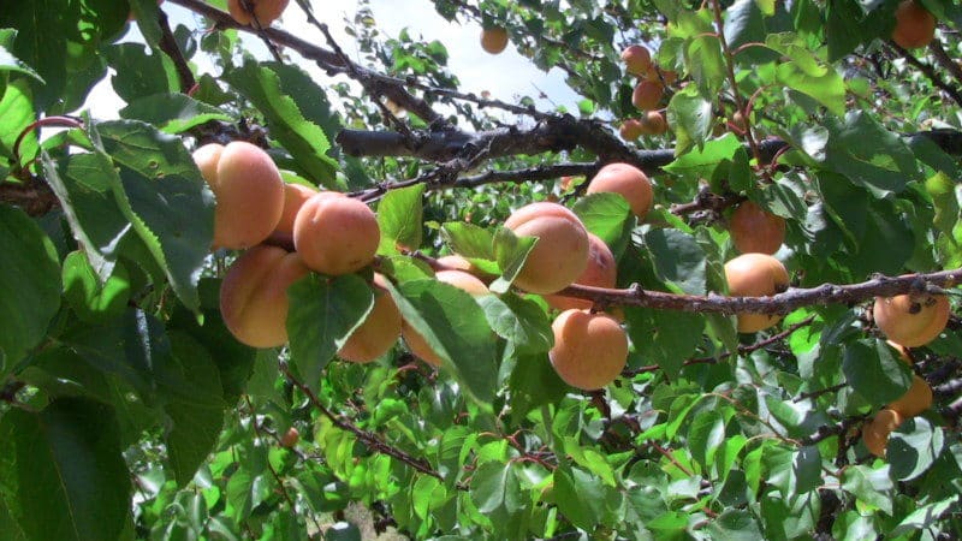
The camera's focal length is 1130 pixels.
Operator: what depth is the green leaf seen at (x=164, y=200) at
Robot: About 0.455m.
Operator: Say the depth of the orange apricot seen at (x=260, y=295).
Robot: Approximately 0.503m.
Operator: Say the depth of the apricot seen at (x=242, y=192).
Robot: The depth is 0.489m.
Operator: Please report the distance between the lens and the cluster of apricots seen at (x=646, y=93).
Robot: Depth: 1.742m.
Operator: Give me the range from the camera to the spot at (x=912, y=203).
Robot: About 0.933m from the camera.
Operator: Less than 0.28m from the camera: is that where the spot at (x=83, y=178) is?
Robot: no
